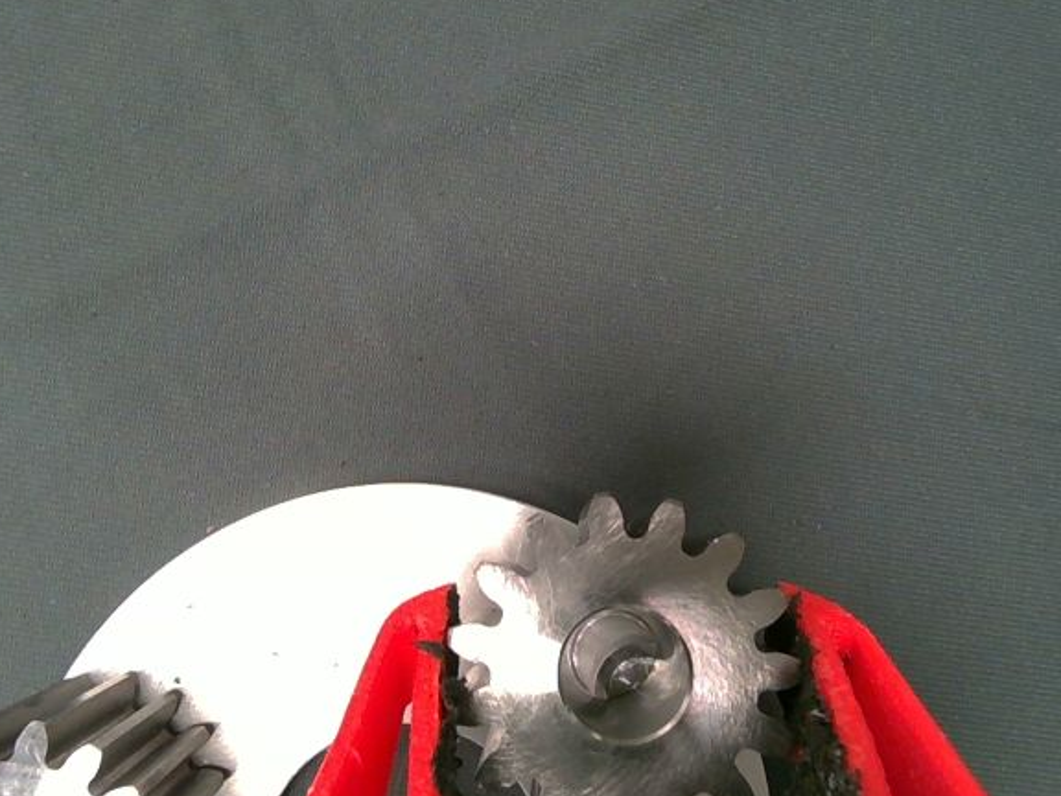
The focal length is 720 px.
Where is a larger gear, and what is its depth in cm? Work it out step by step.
Pixel: (623, 658)
Edge pixels: (475, 710), (761, 650)
Size in the image = sqrt((761 - 475)^2 + (710 - 650)^2) = 292 px
Real size ≈ 3.4 cm
Depth = focal length * real size / size in the image = 720 * 3.4 / 292 = 8.4 cm
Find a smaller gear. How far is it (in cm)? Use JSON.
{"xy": [81, 780], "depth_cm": 10.3}
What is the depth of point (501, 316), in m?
0.145
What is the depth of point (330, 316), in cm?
14.3
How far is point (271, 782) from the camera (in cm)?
13.1
